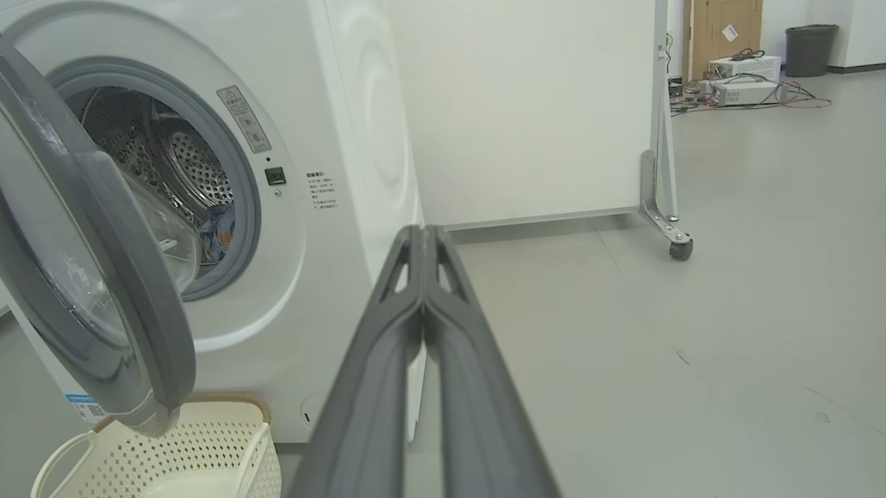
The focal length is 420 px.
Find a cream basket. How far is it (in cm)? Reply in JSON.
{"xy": [201, 458], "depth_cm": 66.7}
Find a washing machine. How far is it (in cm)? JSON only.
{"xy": [338, 106], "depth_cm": 46.6}
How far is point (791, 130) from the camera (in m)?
1.741
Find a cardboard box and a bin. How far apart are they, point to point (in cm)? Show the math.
Cardboard box: pixel (725, 11), depth ≈ 270.7 cm
Bin: pixel (809, 50), depth ≈ 264.4 cm
Difference in the image plane ≈ 60.3 cm
Depth difference = 270.7 - 264.4 = 6.3 cm
Distance = √(difference in the image plane² + depth difference²) = √(60.3² + 6.3²) = 60.6 cm
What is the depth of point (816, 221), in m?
1.046
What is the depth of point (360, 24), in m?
0.581
